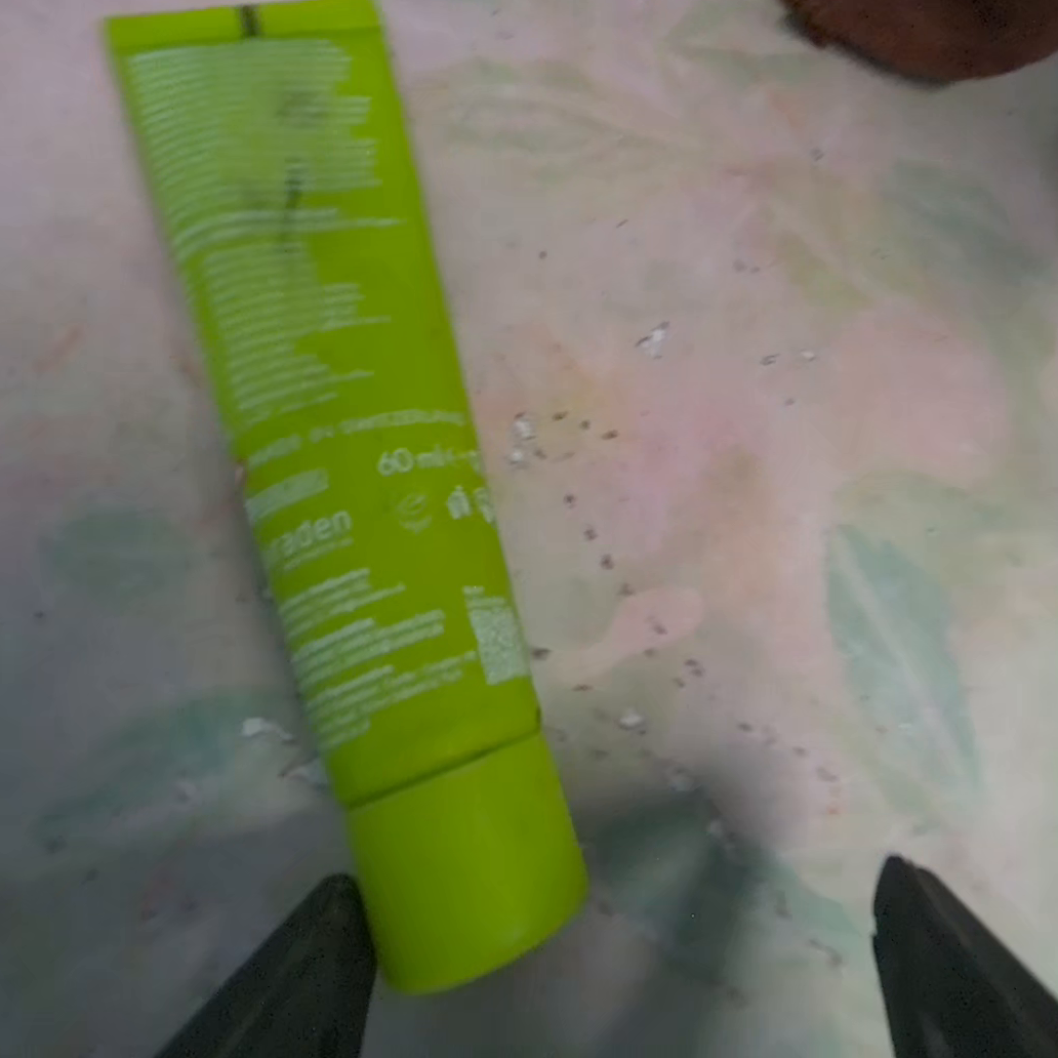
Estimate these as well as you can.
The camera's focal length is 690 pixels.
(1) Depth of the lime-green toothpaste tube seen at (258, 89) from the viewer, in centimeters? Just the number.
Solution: 10.3
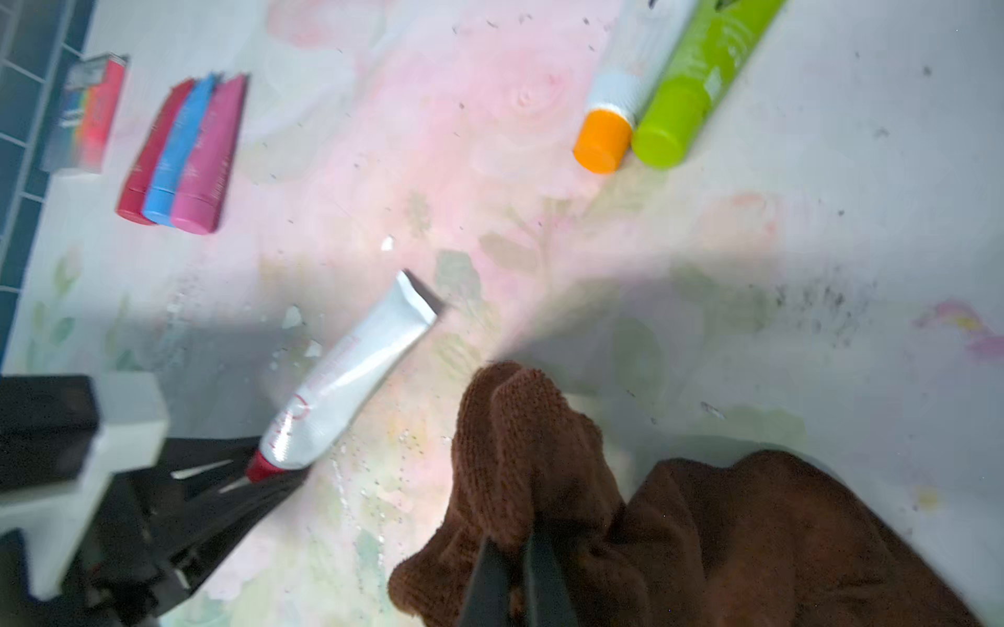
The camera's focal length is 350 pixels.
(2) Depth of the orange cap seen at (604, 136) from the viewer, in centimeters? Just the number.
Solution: 19.1
